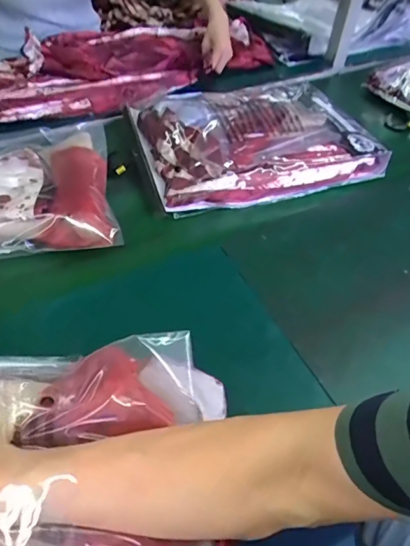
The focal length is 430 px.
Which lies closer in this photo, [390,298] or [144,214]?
[390,298]

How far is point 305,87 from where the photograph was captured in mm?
906

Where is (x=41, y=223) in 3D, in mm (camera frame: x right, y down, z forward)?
(-222, -67, 586)

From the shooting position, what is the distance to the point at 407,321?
0.569 m

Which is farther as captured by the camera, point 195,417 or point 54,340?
point 54,340

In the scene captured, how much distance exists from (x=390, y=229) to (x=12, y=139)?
64.6cm

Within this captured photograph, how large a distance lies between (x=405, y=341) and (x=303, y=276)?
15.5cm

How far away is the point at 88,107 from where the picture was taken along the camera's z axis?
0.866 meters

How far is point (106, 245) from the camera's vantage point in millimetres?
590

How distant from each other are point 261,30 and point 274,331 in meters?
0.954

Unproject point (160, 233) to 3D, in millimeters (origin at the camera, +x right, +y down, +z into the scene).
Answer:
(-65, -59, 637)

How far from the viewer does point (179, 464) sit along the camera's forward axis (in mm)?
311

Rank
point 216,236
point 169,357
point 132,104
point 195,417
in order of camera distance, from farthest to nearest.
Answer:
point 132,104 → point 216,236 → point 169,357 → point 195,417

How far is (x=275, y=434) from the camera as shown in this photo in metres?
0.324

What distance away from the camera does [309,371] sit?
1.716 feet

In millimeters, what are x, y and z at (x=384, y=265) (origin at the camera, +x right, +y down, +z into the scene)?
(260, -11, 626)

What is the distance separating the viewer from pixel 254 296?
58.9cm

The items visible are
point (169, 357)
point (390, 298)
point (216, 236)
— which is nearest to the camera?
point (169, 357)

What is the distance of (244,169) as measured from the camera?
69.3cm

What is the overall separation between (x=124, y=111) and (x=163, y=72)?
0.179m

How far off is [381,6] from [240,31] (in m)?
0.428

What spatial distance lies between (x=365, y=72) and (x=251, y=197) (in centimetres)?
53.6

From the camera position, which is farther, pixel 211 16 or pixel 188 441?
pixel 211 16
